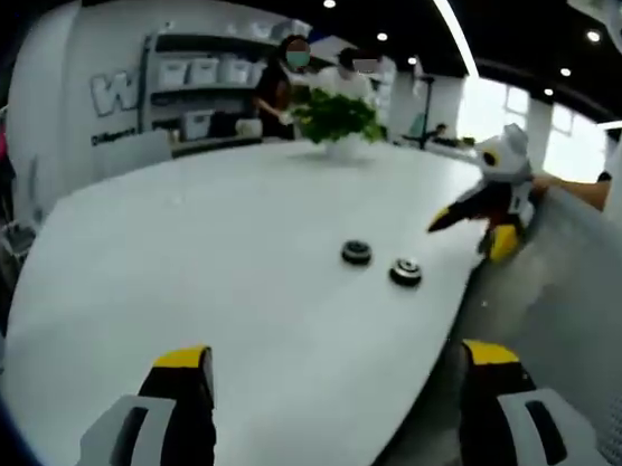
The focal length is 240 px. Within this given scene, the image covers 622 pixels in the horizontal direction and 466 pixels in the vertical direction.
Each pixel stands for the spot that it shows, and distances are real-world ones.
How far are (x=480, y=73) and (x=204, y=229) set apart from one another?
570.7cm

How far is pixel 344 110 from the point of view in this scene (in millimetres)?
800

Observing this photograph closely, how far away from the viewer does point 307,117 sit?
873mm

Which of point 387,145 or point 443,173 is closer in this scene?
point 443,173

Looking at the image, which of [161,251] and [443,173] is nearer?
[161,251]

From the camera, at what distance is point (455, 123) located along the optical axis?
3.92 metres

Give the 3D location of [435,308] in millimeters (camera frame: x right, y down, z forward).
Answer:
(145, 89, 241)

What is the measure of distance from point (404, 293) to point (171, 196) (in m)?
0.57

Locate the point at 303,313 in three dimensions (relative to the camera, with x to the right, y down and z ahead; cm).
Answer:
(-0.8, 8.4, 23.8)

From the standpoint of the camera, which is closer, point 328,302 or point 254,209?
point 328,302

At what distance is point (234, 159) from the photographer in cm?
92.2

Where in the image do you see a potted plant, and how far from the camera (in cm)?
(335, 115), 81.2 cm

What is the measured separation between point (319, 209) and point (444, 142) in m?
3.88

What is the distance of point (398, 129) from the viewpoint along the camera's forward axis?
15.118 feet

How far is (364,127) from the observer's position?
0.83 metres

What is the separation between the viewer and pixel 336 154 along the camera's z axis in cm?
92.3

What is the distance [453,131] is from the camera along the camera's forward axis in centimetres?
399.8

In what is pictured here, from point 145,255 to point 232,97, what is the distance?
108.17 inches
